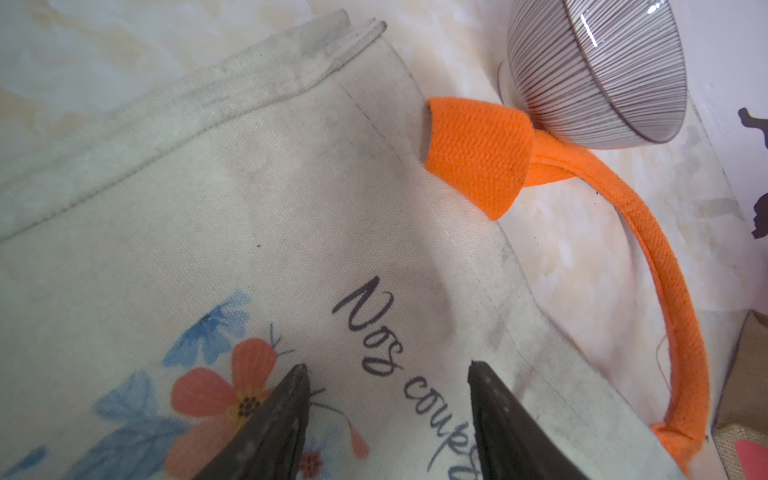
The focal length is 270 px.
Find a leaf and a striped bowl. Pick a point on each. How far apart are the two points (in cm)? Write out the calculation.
Leaf: at (129, 404), depth ≈ 7.2 cm
Striped bowl: at (617, 39), depth ≈ 16.1 cm
Offset across the image ≈ 25.7 cm
Depth offset = 16.1 − 7.2 = 8.9 cm
Total distance = √(offset across the image² + depth offset²) = √(25.7² + 8.9²) = 27.2 cm
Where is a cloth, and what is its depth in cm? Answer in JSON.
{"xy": [236, 234], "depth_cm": 8.6}
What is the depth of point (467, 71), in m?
0.157
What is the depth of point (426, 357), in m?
0.107
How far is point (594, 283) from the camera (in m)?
0.187
